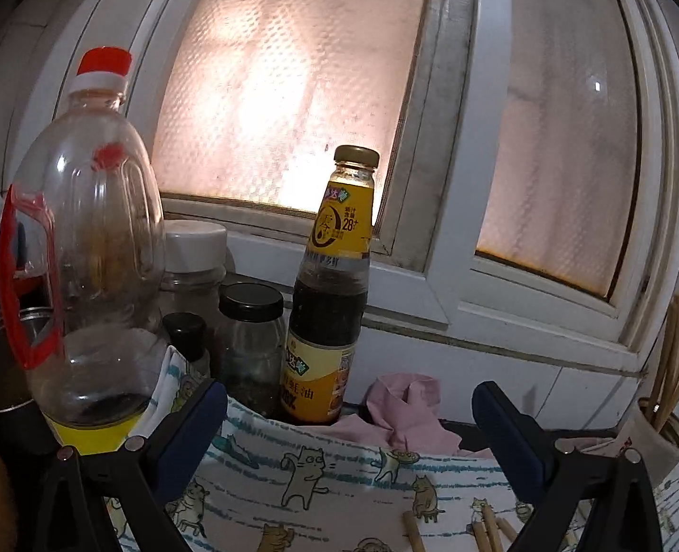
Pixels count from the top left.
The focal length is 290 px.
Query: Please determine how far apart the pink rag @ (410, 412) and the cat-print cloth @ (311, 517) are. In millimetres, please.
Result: 125 millimeters.
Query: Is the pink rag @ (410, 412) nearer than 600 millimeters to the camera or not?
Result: Yep.
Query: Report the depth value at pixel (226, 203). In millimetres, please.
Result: 310 millimeters.
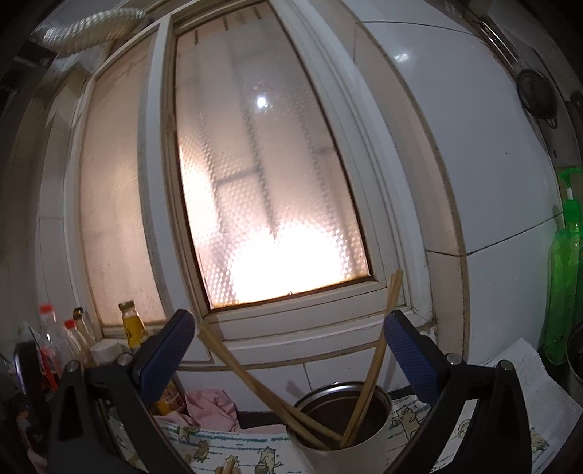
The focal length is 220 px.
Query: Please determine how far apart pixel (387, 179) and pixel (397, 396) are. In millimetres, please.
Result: 327 millimeters.
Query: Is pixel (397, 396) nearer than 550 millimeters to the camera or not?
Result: Yep.
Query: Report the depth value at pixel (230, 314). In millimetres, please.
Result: 393 millimeters.
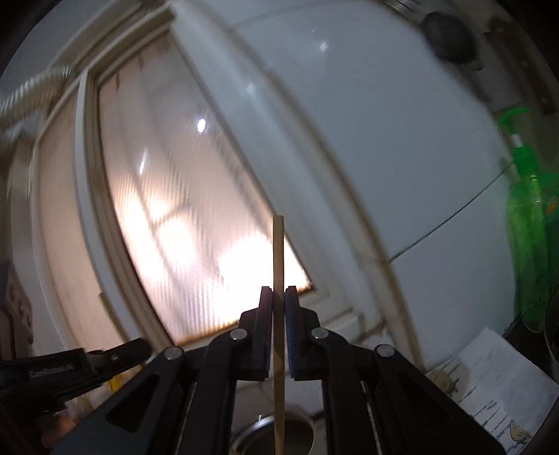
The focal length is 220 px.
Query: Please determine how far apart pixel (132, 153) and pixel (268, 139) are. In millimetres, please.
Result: 353 millimeters.
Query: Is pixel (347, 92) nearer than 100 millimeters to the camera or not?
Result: Nope.
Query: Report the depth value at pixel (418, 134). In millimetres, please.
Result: 159 millimeters.
